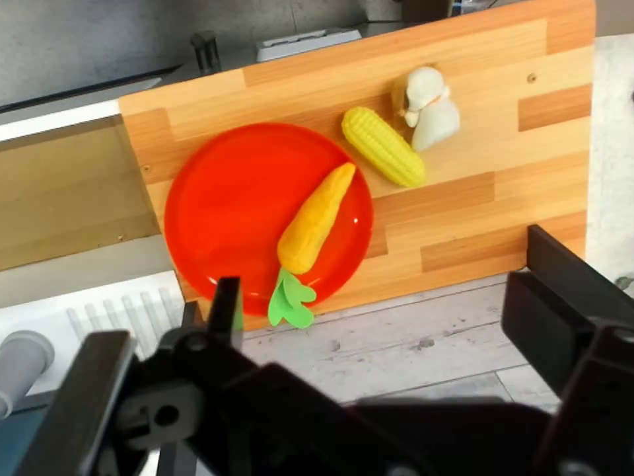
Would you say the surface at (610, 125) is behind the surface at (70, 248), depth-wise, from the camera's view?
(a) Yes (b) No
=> a
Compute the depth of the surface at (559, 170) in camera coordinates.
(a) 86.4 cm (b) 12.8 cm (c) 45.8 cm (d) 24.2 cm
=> c
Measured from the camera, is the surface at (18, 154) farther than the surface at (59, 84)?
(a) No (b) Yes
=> a
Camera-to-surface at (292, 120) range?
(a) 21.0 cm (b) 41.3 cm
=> b
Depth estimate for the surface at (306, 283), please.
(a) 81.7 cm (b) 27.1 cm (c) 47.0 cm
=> c
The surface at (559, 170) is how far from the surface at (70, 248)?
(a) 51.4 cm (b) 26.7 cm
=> a
